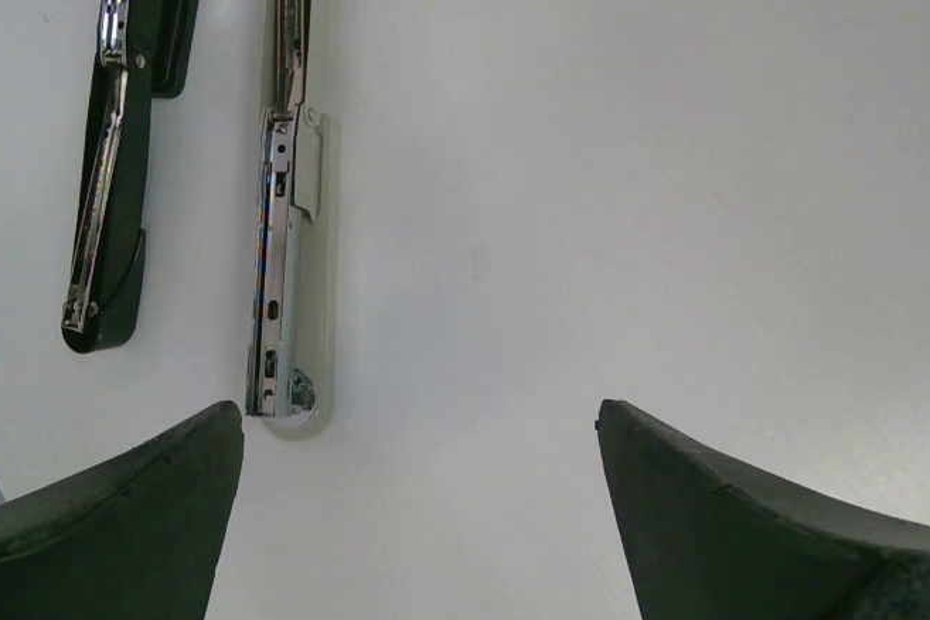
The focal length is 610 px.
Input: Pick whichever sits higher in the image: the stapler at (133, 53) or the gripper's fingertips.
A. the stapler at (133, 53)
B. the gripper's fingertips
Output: A.
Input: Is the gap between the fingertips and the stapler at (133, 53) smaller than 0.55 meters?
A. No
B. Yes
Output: B.
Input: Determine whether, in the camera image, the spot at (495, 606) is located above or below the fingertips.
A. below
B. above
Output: A.
